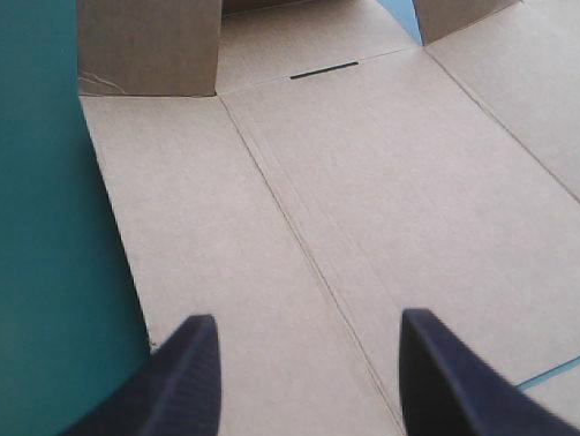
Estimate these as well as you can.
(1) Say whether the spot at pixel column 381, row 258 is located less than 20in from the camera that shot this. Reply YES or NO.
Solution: YES
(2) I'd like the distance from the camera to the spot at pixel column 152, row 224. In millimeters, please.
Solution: 345mm
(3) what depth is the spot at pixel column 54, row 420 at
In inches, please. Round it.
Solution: 11in
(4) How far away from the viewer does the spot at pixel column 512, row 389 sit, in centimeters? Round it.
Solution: 9cm
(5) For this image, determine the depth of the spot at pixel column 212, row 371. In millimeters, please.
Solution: 111mm
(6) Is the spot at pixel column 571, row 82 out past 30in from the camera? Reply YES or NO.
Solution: NO
